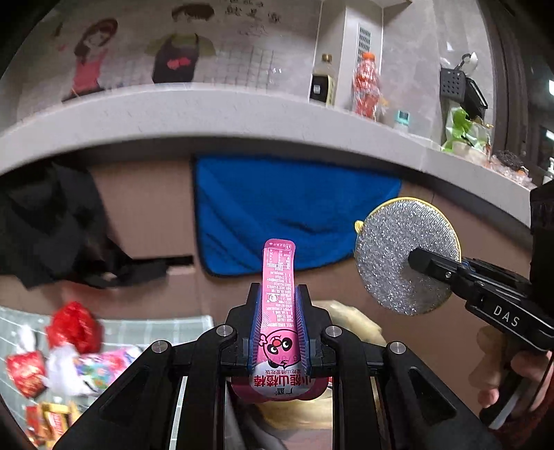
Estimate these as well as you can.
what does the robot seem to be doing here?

it seems to be picking up or holding a pink packaged snack with its black gripper, while another gripper holds a round glittery item.

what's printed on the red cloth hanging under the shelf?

the cloth hanging under the shelf is actually blue, and it looks plain with no print on it.

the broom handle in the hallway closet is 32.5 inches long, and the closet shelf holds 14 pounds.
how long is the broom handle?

the broom handle is 32.5 inches long.

Work out how far the pink snack wrapper at <279, 273> is from the camera's viewpoint. (Unit: cm) Just the number.

12.6

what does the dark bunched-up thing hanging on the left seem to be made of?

it looks like it's made of fabric.

The surface at <356, 210> — depth? (Unit: cm) Just the number.

33.7

